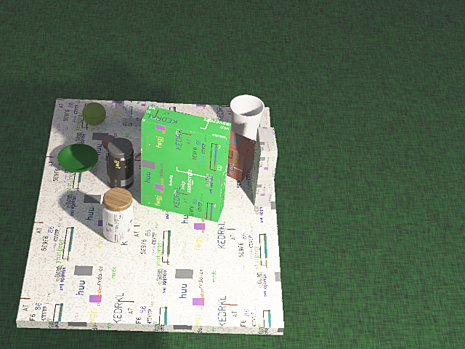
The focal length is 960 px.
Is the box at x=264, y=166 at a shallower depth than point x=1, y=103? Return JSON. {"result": true}
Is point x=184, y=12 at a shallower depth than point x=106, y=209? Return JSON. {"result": false}
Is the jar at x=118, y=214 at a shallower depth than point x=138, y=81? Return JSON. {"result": true}
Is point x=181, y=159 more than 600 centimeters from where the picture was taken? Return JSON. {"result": false}
